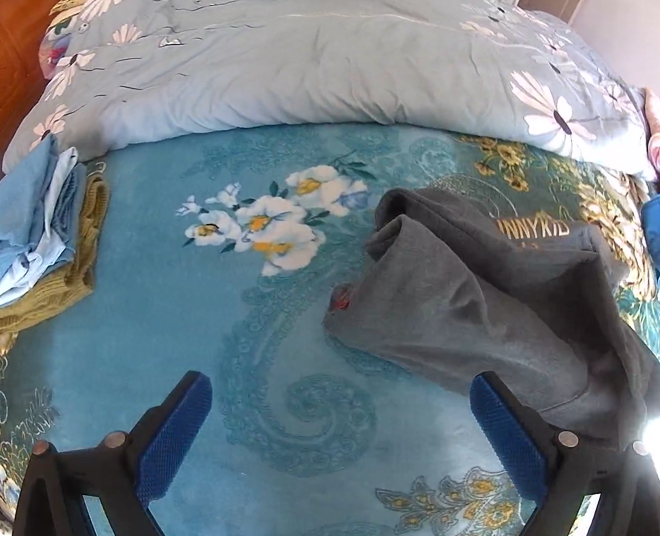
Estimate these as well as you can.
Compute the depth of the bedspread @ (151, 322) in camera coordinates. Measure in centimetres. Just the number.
30.3
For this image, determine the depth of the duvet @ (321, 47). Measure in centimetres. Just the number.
41.9
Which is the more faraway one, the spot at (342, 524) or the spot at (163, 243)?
spot at (163, 243)
